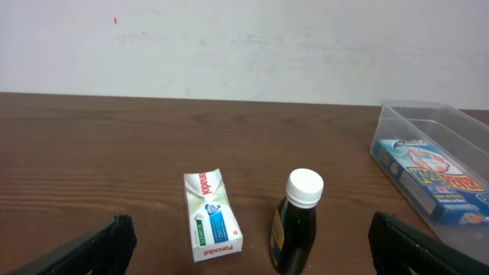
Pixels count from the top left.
In the left-right direction, the white Panadol box at x=212, y=216 is displaced from the claw by 0.037 metres to the left.
The left/right gap between the gripper fingers and the dark bottle at x=298, y=222 measures 0.046 metres to the right.
Measured along the approach axis, the fingertips are short of the white Panadol box at x=212, y=216 by 0.132 metres.
The dark bottle at x=298, y=222 lies ahead of the gripper tips, along the gripper axis, by 0.090 metres.
